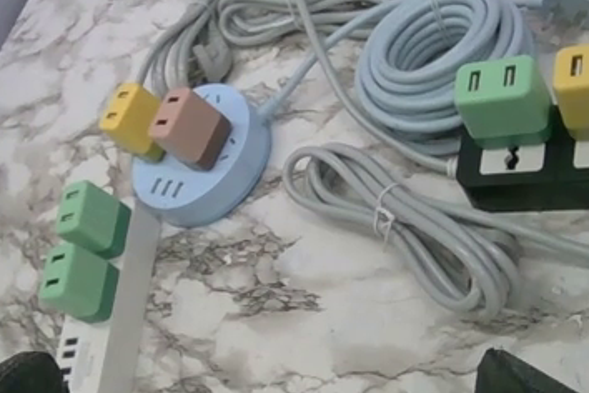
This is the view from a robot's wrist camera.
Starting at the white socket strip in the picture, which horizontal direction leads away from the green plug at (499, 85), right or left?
left
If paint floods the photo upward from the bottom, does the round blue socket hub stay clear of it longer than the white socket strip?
yes
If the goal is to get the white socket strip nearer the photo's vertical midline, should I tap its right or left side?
left
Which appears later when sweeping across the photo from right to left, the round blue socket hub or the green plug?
the round blue socket hub
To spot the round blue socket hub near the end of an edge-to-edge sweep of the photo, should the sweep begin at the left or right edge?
right
